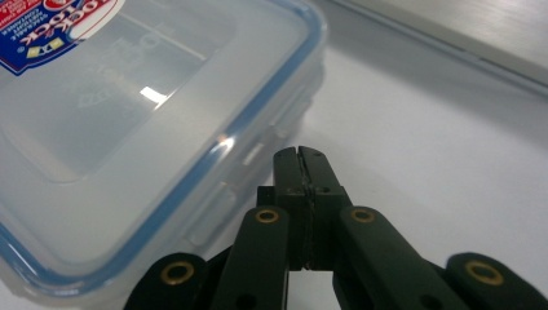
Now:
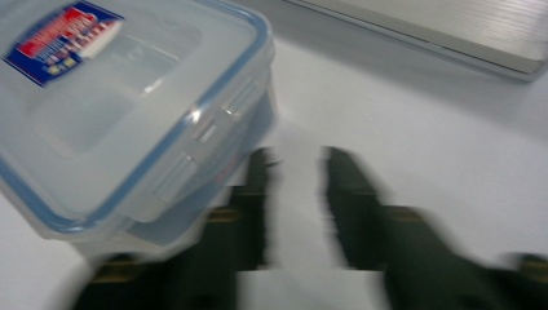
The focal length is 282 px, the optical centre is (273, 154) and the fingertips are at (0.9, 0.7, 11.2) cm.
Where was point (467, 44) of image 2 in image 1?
[508, 58]
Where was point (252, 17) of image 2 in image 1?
[303, 7]
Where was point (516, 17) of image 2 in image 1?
out of view
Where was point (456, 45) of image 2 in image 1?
[497, 58]
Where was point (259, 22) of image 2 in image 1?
[311, 14]
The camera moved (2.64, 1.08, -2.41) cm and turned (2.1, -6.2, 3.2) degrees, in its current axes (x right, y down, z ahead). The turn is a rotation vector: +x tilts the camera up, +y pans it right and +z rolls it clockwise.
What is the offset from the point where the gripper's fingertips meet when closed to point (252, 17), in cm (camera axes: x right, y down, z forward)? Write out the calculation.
Same point in image 1: (303, 7)
Lens distortion: small
Corrected for the turn = (303, 7) rotated by (-2.1, 6.2, -3.2) degrees = (325, 15)
Disparity in x = 325 − 252 = 73 px
Pixels from centre = 325 − 273 = 52 px
Depth = (focal length × move right − pixels from centre × move ahead) / disparity = (282 × 2.64 − 52 × (-2.41)) / 73 = (744.48 − (-125.32)) / 73 = 869.8 / 73 = 11.9 cm
Right of the camera = (x − centre x) × depth / focal length = (252 − 273) × 11.9 / 282 = -0.9 cm
Down from the camera = (y − centre y) × depth / focal length = (17 − 154) × 11.9 / 282 = -5.8 cm
Offset = (right, down, depth) − fingertips = (-0.9, -5.8, 11.9) − (0.9, 0.7, 11.2) = (-1.8, -6.5, 0.7) cm
Between the fingers? no
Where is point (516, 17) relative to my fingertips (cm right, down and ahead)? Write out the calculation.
Same point in image 1: out of view, so can't triangulate
Depth by eye ≈ 17.8 cm
Right of the camera ≈ 15.5 cm
Down from the camera ≈ -8.7 cm
Offset = (right, down, depth) − fingertips = (15.5, -8.7, 17.8) − (0.9, 0.7, 11.2) = (14.6, -9.4, 6.6) cm
Between the fingers? no
